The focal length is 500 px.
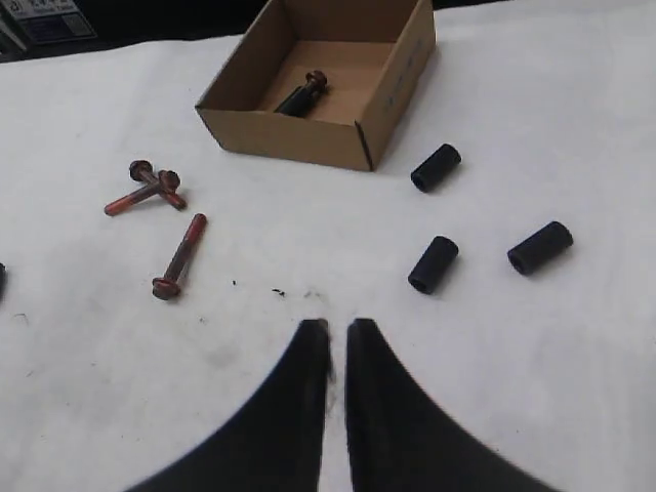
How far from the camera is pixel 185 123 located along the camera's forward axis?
476 millimetres

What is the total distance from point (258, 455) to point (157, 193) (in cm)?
38.0

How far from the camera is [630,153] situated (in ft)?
1.08

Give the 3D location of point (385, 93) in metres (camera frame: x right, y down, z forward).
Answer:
(0.039, -0.096, 0.368)

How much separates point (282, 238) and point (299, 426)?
0.969 feet

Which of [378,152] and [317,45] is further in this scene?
[317,45]

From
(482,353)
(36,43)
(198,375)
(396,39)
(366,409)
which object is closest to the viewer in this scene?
(366,409)

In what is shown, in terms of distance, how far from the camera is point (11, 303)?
403 mm

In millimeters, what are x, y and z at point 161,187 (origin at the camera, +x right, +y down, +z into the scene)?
(-140, -31, 409)

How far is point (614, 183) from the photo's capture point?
320mm

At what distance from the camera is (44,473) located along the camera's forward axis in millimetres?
313

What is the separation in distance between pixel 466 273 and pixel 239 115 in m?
0.21

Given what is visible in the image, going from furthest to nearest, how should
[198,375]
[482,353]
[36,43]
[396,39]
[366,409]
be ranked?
[36,43] > [396,39] > [198,375] > [482,353] > [366,409]

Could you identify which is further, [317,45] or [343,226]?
[317,45]

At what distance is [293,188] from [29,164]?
30.1 cm

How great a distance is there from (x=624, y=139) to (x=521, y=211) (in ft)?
0.29

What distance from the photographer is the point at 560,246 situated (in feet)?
0.97

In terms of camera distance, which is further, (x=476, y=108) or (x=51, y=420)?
(x=476, y=108)

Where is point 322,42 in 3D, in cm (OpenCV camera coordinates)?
(-1.1, -17.7, 48.7)

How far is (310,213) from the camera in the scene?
37.3 centimetres

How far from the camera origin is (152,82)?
532mm

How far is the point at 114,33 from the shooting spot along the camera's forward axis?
2.175 ft

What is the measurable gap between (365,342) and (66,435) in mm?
305
